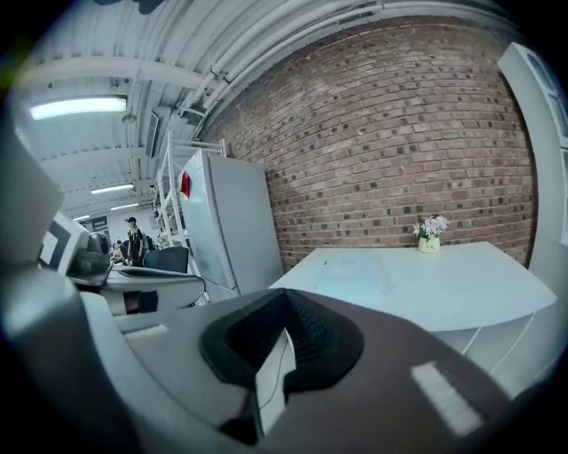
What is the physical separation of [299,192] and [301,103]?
712 millimetres

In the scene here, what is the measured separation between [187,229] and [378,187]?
4.445 ft

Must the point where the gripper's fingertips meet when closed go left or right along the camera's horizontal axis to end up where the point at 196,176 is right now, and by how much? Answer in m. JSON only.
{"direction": "left", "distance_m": 0.511}

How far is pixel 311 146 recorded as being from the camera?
862 millimetres

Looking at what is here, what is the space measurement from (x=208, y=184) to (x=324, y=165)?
737 millimetres

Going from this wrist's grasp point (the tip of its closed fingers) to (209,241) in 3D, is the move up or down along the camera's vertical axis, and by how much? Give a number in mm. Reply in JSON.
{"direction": "down", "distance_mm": 46}

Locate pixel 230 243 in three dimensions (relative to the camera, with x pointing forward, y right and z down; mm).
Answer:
(757, -330, 110)

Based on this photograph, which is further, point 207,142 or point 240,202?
point 207,142

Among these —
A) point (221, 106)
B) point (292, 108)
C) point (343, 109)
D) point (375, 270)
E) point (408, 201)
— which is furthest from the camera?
point (221, 106)

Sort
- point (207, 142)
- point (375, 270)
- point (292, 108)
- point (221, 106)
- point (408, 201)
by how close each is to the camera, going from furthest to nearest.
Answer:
point (207, 142) > point (221, 106) > point (292, 108) > point (408, 201) > point (375, 270)

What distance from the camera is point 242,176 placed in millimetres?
872

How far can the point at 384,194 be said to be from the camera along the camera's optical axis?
2.229 feet

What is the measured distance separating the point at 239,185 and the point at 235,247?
1.333 ft

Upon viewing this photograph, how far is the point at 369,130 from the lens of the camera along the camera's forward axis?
63.3 centimetres

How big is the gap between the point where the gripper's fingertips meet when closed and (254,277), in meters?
0.872

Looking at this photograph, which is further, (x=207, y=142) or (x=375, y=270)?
(x=207, y=142)

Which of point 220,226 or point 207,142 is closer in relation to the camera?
point 220,226

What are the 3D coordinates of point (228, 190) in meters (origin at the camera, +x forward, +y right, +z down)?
(0.771, -0.352, -0.214)

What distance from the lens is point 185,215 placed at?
873mm

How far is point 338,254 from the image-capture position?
2.665 ft

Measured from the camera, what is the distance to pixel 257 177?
1.001 metres

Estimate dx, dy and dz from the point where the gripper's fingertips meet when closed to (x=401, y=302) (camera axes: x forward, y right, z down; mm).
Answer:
(212, 385, 202)

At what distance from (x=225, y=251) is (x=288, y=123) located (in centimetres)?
104.1

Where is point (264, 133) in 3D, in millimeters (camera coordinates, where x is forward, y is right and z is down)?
(1052, -187, -820)

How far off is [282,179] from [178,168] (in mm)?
938

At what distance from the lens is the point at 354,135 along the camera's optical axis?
690 mm

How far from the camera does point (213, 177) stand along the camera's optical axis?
2.247ft
